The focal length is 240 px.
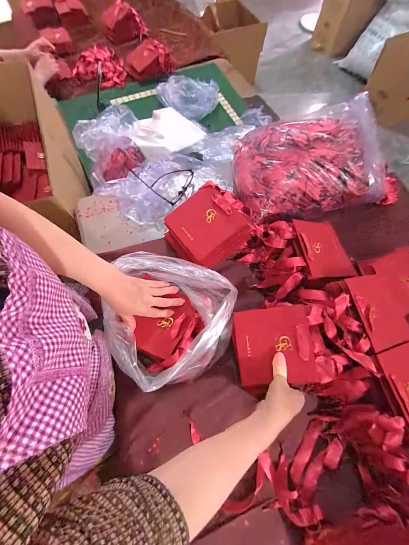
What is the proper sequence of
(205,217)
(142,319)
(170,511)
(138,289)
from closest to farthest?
(170,511), (138,289), (142,319), (205,217)

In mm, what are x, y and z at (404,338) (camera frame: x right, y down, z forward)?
(399, 132, 481)

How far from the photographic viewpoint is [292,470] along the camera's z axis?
44.7cm

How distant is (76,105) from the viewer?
1.429m

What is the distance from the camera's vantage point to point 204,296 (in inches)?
19.81

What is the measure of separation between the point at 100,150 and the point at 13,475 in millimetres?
957

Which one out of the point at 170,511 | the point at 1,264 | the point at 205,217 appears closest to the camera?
the point at 1,264

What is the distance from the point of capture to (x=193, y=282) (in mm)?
496

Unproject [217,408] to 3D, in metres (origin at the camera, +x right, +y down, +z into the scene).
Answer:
(0.026, 0.273, 0.481)

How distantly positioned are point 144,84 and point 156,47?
0.173 m

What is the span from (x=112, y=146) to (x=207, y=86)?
634mm

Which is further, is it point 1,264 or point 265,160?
point 265,160

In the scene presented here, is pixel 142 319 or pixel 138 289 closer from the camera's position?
pixel 138 289

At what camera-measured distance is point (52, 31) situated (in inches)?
56.99

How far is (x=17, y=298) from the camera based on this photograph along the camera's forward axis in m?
0.193

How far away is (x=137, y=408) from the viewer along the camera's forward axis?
1.607 ft

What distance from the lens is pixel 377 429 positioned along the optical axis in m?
0.407

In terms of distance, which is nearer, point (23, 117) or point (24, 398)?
point (24, 398)

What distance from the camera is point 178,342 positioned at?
0.477 meters

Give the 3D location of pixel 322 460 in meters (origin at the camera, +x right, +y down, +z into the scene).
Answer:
(0.220, 0.351, 0.450)

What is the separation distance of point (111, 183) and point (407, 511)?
925 millimetres

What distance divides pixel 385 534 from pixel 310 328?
0.319 meters

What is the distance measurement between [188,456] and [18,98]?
1.262m
